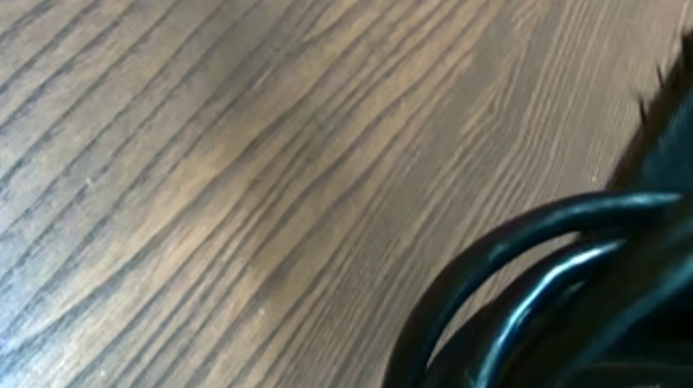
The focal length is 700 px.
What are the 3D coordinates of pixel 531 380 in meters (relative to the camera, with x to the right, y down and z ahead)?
(0.021, 0.021, 0.077)

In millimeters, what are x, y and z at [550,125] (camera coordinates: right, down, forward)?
(96, -32, 323)

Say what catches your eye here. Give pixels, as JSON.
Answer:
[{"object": "cables", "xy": [595, 258]}]

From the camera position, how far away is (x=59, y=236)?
0.569 feet

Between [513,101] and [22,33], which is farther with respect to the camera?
[513,101]

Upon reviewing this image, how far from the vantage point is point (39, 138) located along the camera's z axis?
0.180m

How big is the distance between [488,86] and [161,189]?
161 mm

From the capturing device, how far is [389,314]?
0.226 m

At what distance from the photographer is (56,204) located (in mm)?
176

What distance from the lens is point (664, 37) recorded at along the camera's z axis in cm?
44.1

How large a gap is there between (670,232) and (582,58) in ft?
1.019

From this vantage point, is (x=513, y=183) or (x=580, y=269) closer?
(x=580, y=269)

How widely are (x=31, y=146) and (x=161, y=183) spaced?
32 millimetres

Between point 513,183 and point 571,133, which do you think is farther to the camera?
point 571,133

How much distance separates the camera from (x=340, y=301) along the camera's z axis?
8.49 inches

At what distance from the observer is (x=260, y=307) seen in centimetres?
19.8

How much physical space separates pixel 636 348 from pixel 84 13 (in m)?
0.169

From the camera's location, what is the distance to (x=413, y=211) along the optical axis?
24.9cm
